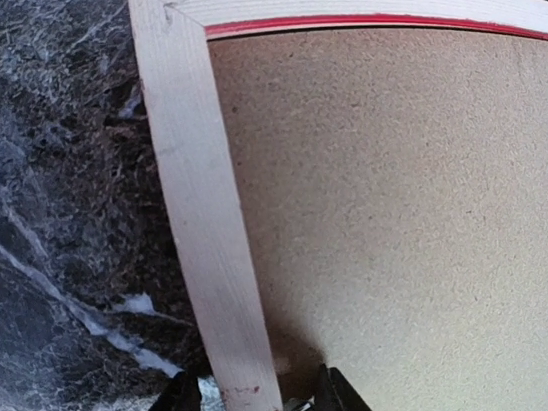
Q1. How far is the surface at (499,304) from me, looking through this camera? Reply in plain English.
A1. Looking through the camera, the surface at (499,304) is about 11.7 centimetres away.

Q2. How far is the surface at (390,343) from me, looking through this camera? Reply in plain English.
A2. Looking through the camera, the surface at (390,343) is about 10.5 centimetres away.

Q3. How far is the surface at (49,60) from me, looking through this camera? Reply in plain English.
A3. Looking through the camera, the surface at (49,60) is about 7.2 centimetres away.

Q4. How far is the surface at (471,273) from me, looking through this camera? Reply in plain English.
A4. Looking through the camera, the surface at (471,273) is about 11.0 centimetres away.

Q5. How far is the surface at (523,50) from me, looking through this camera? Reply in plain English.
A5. Looking through the camera, the surface at (523,50) is about 10.3 centimetres away.

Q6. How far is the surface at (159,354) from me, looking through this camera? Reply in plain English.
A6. Looking through the camera, the surface at (159,354) is about 9.3 centimetres away.

